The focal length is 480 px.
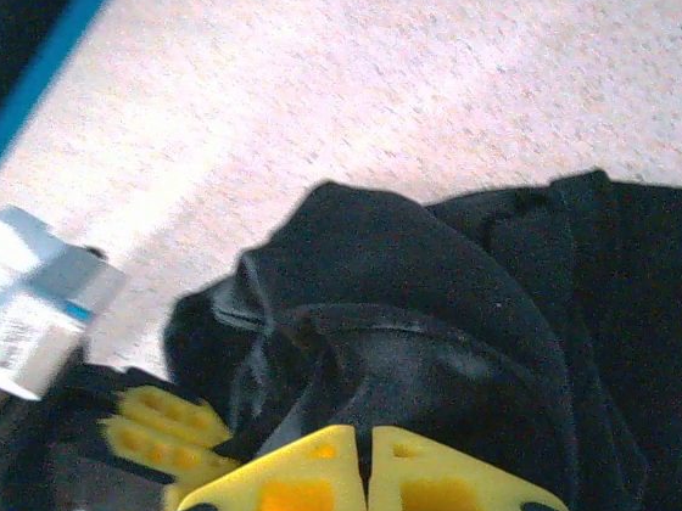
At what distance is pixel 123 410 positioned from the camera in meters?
0.203

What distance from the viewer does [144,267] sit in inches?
16.00

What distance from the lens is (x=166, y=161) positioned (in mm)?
444

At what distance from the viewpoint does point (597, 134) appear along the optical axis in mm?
287

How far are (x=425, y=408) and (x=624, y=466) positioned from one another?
0.346 feet

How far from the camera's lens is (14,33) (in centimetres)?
60.7

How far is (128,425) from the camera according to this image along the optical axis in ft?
0.643

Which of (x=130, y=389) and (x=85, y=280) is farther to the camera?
(x=130, y=389)

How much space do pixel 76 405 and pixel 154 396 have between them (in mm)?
31

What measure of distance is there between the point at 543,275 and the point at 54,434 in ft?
0.682

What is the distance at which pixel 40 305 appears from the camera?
15.4 centimetres

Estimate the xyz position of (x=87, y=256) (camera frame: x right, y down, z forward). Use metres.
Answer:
(-0.094, 0.000, 0.180)

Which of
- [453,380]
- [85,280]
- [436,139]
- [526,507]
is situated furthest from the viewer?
[436,139]

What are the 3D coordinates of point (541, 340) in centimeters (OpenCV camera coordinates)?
(6.4, 2.7, 14.9)

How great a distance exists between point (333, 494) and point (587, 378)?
0.159 meters

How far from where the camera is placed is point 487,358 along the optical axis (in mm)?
132

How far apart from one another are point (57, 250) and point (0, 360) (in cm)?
4.1

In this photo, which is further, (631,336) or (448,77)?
(448,77)

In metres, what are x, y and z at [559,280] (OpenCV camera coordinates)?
(0.094, 0.011, 0.201)

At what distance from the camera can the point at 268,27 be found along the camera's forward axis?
452mm

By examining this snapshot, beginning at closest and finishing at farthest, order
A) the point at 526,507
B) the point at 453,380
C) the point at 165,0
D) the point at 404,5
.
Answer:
the point at 526,507 < the point at 453,380 < the point at 404,5 < the point at 165,0
